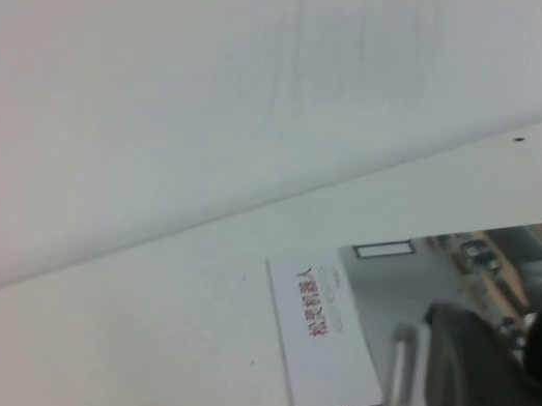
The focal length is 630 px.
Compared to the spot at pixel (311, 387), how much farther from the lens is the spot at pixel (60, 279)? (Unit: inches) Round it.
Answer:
4 in
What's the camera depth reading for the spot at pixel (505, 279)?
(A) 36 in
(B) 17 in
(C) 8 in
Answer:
(B)
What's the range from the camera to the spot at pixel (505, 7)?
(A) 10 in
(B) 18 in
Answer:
(B)
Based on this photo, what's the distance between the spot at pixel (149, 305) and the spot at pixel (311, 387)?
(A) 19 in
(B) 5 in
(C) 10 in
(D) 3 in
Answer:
(B)
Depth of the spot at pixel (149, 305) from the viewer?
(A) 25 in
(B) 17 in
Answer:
(B)
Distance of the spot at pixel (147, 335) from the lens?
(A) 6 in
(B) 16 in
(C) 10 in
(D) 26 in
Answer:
(B)
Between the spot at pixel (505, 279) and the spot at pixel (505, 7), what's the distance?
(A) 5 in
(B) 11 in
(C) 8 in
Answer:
(C)
